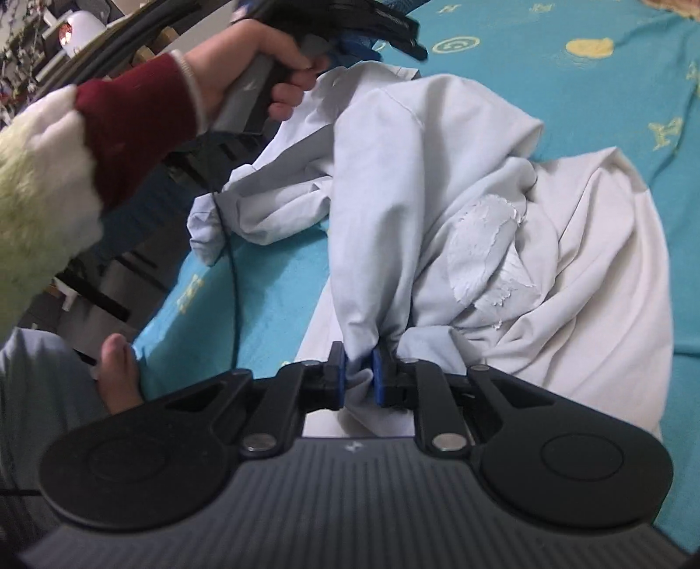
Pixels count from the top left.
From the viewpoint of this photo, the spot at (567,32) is 0.297 meters away.
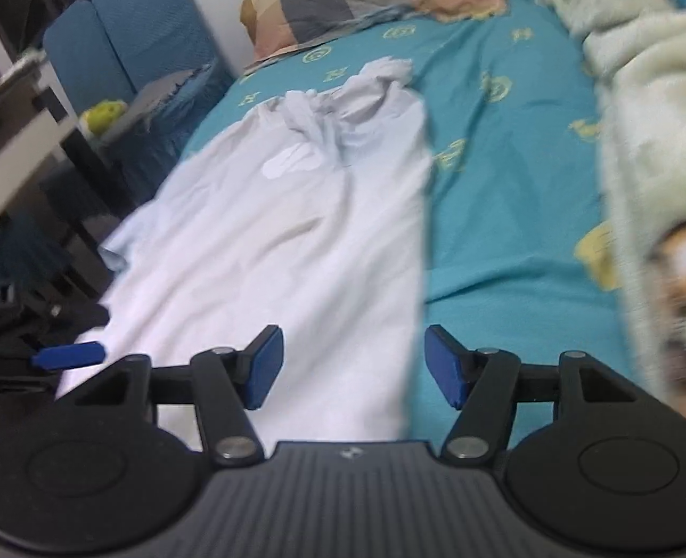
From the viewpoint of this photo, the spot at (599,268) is 0.275 meters away.
